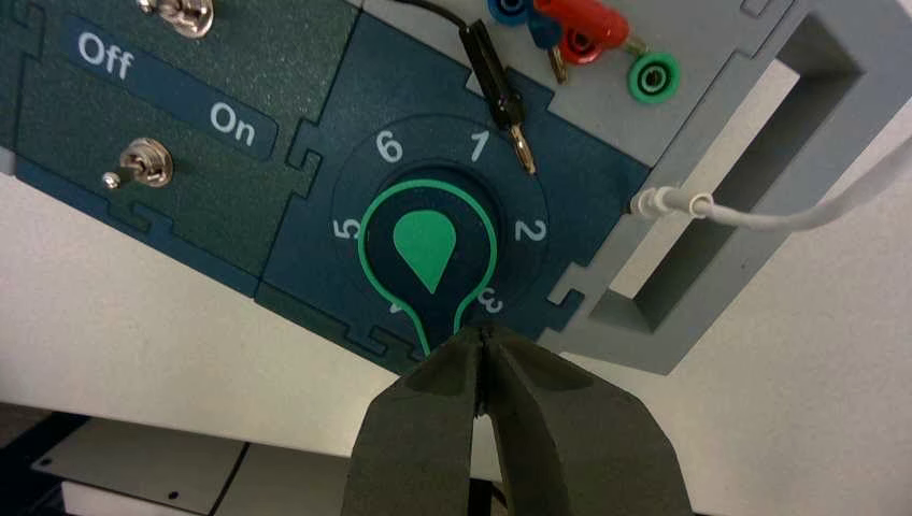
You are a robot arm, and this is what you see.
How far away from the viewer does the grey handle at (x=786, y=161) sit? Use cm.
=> 13.4 centimeters
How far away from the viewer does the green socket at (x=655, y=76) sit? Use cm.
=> 13.1 centimeters
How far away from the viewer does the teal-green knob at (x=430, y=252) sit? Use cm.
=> 13.5 centimeters
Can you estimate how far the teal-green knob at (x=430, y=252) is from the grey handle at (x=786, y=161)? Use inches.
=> 4.3 inches
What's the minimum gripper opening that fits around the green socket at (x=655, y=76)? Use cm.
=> 1.4 centimeters
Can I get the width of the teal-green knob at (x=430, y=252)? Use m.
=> 0.042 meters
